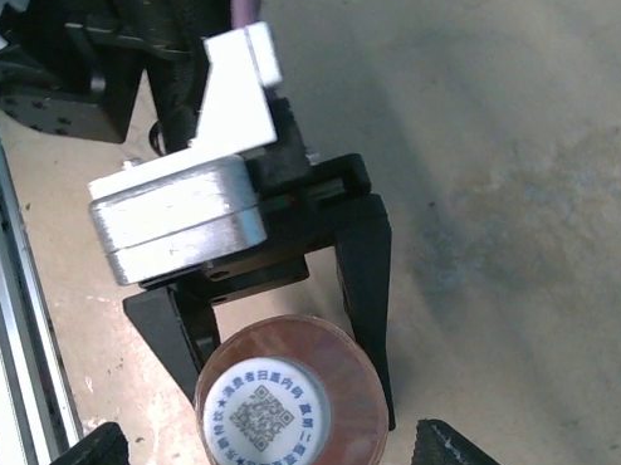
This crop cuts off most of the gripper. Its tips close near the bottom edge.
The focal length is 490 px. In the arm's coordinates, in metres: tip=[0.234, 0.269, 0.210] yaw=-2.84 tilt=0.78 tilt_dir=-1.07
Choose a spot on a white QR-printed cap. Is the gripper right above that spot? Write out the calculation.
White QR-printed cap: pixel (268, 407)
Going straight down, the gripper lands at: (286, 442)
Offset right in the picture ~ -0.003 m
Offset up in the picture ~ 0.007 m
Picture right, in the arm's axes = (cos(yaw), sin(yaw)) = (cos(-2.84), sin(-2.84)) = (-0.955, -0.297)
Picture up, in the arm's axes = (-sin(yaw), cos(yaw)) = (0.297, -0.955)
Move = offset right * picture right + offset up * picture up = -0.003 * (-0.955, -0.297) + 0.007 * (0.297, -0.955) = (0.005, -0.006) m
Target = tip + move = (0.234, 0.269) + (0.005, -0.006) = (0.239, 0.263) m
Distance to move = sqrt(0.005**2 + (-0.006)**2) = 0.008 m
Lined up (within 0.02 m)? 0.008 < 0.02, so yes
